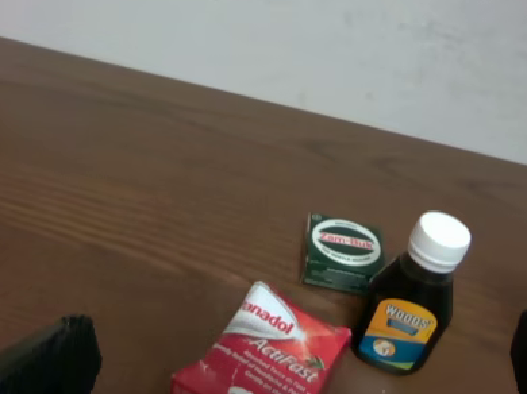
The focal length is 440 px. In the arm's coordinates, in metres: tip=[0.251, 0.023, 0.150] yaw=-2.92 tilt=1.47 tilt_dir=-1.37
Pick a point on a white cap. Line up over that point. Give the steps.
White cap: at (441, 239)
Going straight down, the gripper lands: below the picture
Error right in the picture ≈ 0.091 m
Error up in the picture ≈ 0.118 m
Picture right, in the arm's axes = (cos(yaw), sin(yaw)) = (cos(-2.92), sin(-2.92)) = (-0.976, -0.220)
Picture up, in the arm's axes = (-sin(yaw), cos(yaw)) = (0.220, -0.976)
Move = error right * picture right + error up * picture up = 0.091 * (-0.976, -0.220) + 0.118 * (0.220, -0.976) = (-0.063, -0.135) m
Target = tip + move = (0.251, 0.023) + (-0.063, -0.135) = (0.188, -0.112) m
Distance to move = sqrt((-0.063)^2 + (-0.135)^2) = 0.149 m
Lined up to begin with (within 0.02 m)? 0.149 >= 0.02, so no
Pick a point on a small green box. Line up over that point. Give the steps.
Small green box: at (343, 254)
Going straight down, the gripper lands: below the picture
Error right in the picture ≈ 0.068 m
Error up in the picture ≈ 0.194 m
Picture right, in the arm's axes = (cos(yaw), sin(yaw)) = (cos(-2.92), sin(-2.92)) = (-0.976, -0.220)
Picture up, in the arm's axes = (-sin(yaw), cos(yaw)) = (0.220, -0.976)
Move = error right * picture right + error up * picture up = 0.068 * (-0.976, -0.220) + 0.194 * (0.220, -0.976) = (-0.024, -0.204) m
Target = tip + move = (0.251, 0.023) + (-0.024, -0.204) = (0.227, -0.181) m
Distance to move = sqrt((-0.024)^2 + (-0.204)^2) = 0.205 m
Lined up to begin with (within 0.02 m)? 0.205 >= 0.02, so no
